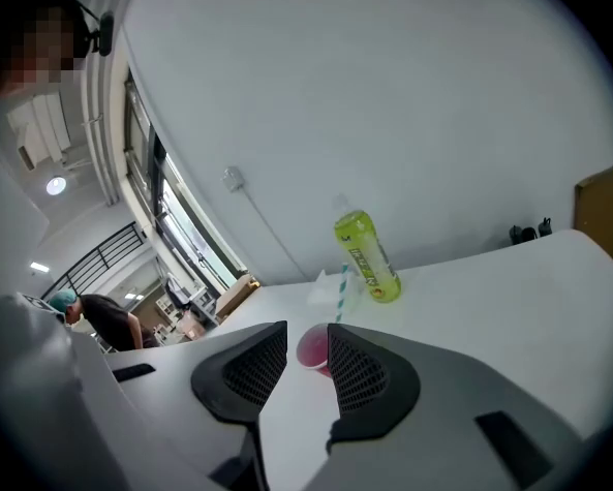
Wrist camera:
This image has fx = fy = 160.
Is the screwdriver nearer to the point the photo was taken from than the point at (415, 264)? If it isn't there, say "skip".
skip
Need the farther of the point at (385, 234) and the point at (228, 142) from the camera.
the point at (228, 142)
